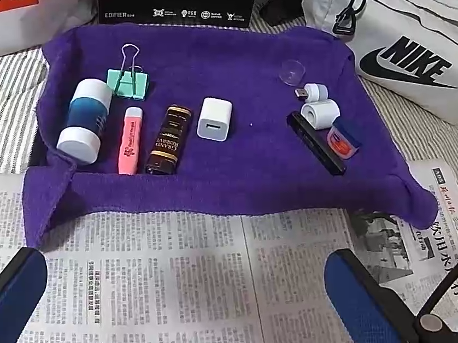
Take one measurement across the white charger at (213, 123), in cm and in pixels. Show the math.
True size ≈ 3.7 cm
Endpoints: (211, 139), (217, 99)
Apparent size = √((217 - 211)² + (139 - 99)²) = 40 px
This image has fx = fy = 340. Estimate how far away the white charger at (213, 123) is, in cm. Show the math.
Depth = focal length · true size / apparent size = 340 · 3.7 / 40 = 31.4 cm
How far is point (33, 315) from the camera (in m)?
0.20
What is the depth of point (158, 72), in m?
0.36
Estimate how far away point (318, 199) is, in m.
0.26
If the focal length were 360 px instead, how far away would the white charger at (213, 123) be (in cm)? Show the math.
Depth = focal length · true size / apparent size = 360 · 3.7 / 40 = 33.3 cm
